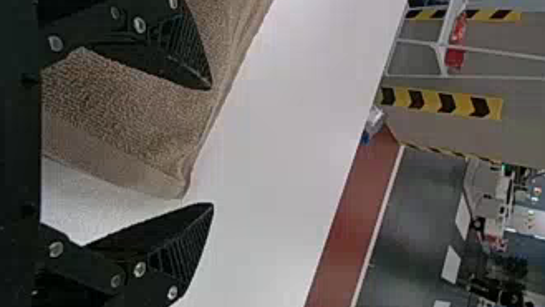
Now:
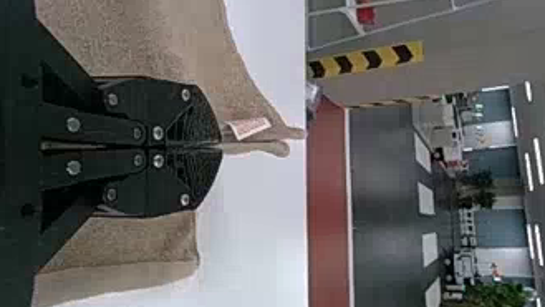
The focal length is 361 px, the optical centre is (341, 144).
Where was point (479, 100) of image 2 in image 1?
[539, 184]
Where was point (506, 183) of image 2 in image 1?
[541, 280]
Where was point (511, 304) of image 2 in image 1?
out of view
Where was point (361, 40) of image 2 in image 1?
[442, 81]
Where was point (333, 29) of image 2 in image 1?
[418, 61]
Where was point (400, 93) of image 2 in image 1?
[462, 146]
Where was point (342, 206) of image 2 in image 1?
[365, 239]
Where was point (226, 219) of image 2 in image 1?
[237, 193]
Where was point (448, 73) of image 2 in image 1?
[520, 143]
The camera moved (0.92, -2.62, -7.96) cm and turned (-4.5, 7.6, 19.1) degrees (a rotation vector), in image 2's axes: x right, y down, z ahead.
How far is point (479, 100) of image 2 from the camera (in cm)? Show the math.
In image 1: (539, 184)
Lens distortion: small
With the camera's turn undone = (539, 184) rotated by (4.5, -7.6, -19.1) degrees = (479, 99)
Parallax in y = 99 - 100 = -1 px, too small to triangulate
Depth: about 1264.1 cm
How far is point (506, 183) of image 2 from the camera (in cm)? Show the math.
In image 1: (541, 280)
Lens distortion: small
With the camera's turn undone = (541, 280) rotated by (4.5, -7.6, -19.1) degrees = (506, 183)
Parallax in x = 506 - 506 = 0 px, too small to triangulate
Depth: about 1319.1 cm
